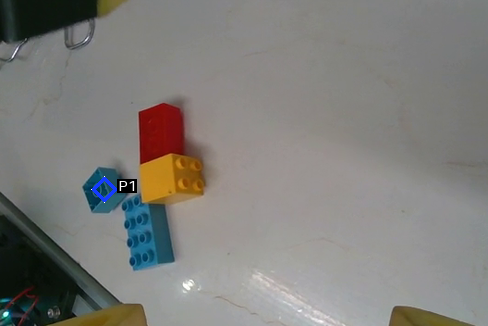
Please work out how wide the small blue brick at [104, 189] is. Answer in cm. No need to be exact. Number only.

4

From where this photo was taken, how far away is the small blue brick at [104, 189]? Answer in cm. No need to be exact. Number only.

34

